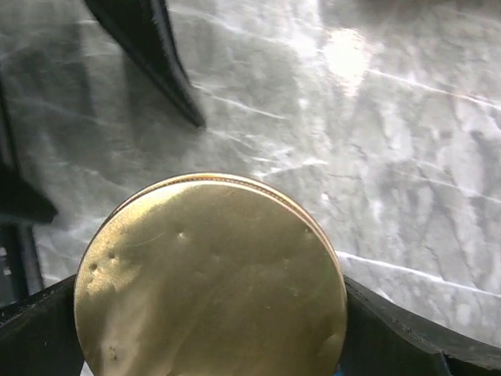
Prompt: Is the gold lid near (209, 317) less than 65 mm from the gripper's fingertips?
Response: Yep

